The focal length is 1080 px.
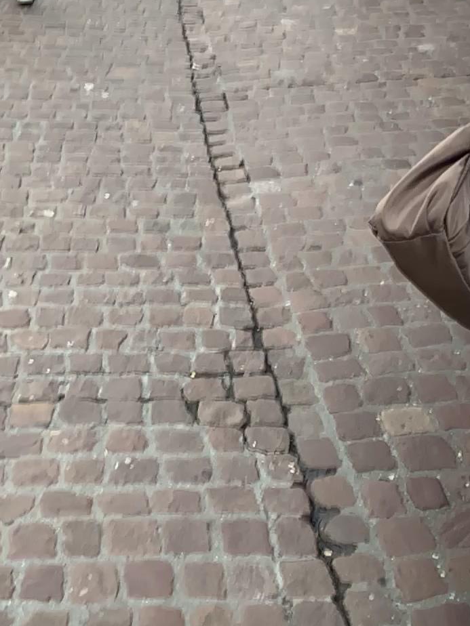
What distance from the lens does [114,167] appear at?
3698mm

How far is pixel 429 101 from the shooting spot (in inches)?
168

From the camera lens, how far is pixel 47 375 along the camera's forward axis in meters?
2.58

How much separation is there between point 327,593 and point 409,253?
1.04 meters

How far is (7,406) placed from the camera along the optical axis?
2462 millimetres

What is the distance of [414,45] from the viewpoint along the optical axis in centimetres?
494

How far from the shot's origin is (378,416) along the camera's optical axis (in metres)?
2.50

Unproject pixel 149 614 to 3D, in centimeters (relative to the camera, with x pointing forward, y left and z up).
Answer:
(196, 15, -54)

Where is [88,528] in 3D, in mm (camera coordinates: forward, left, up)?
(2141, 288, -422)

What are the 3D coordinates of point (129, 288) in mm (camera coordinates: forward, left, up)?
(2970, 291, 66)

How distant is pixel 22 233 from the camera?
3.23 m

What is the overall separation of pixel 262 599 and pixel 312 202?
172 centimetres

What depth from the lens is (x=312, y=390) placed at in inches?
102

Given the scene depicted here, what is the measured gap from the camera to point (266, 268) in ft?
10.2
